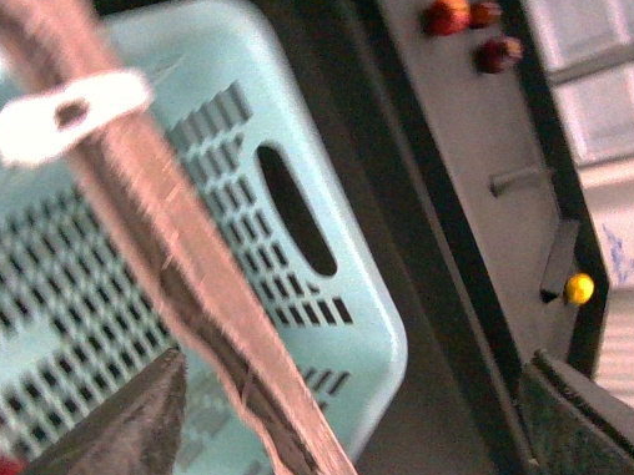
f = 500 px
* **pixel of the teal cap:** teal cap not visible
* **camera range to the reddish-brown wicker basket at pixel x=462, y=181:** no reddish-brown wicker basket in this image
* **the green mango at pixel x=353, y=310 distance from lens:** not in the image
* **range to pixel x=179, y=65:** 0.338 m
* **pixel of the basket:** x=322, y=317
